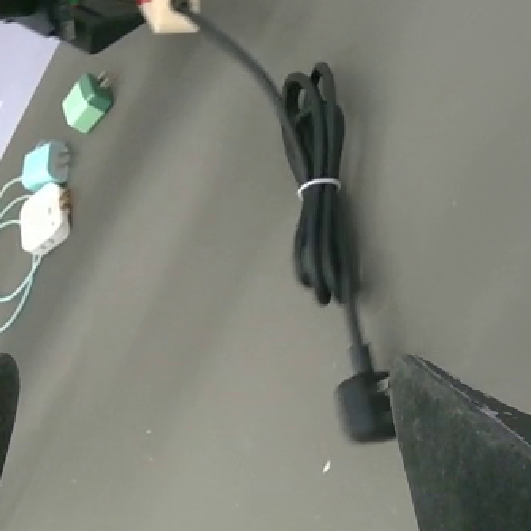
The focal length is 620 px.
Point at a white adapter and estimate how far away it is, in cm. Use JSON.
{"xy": [45, 221], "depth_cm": 61.8}
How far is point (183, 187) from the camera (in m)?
0.52
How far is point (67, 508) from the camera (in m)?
0.51
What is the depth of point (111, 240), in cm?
56.4
